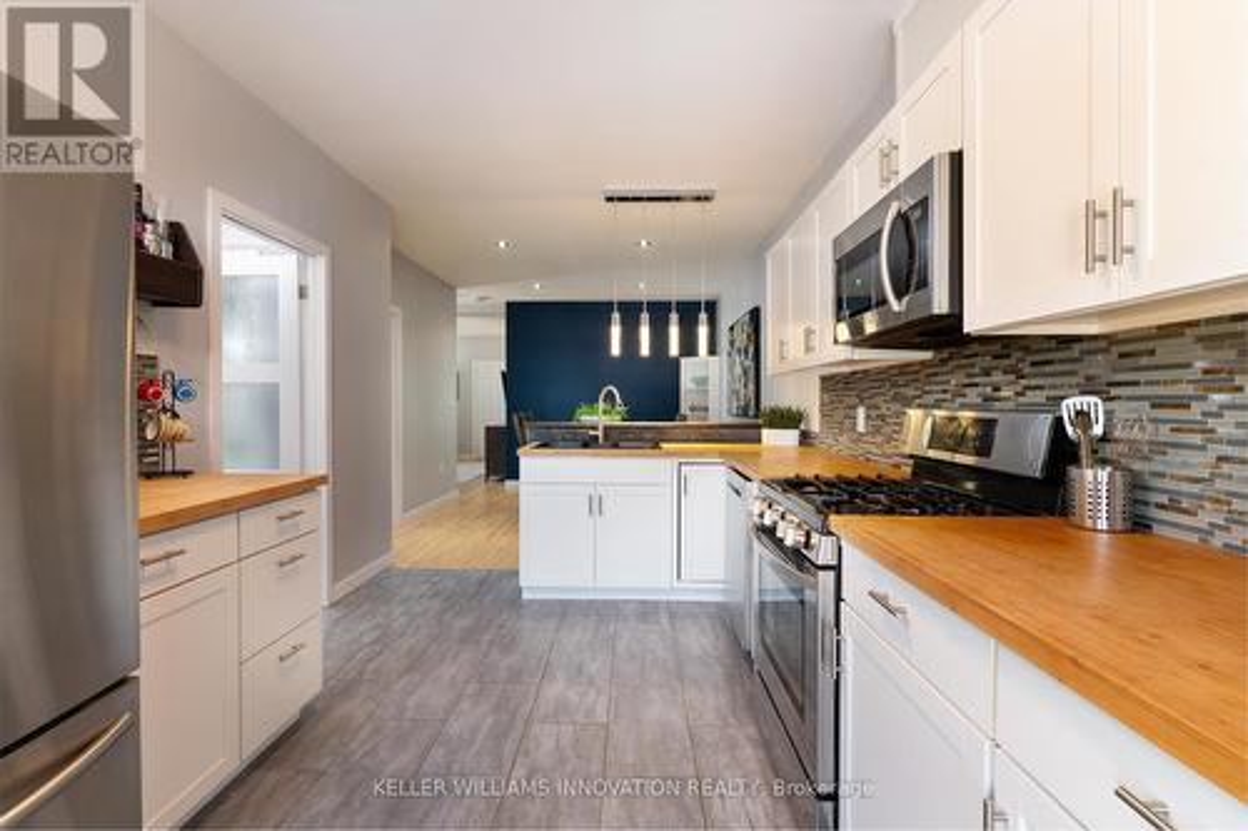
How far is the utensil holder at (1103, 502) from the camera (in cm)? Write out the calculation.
Edges: (1099, 464), (1099, 531)
Real size: about 14.3 cm
Size in the image = 531 - 464 = 67 px
Focal length: about 640 px
Distance from the camera = focal length * real size / size in the image = 640 * 14.3 / 67 = 136.6 cm
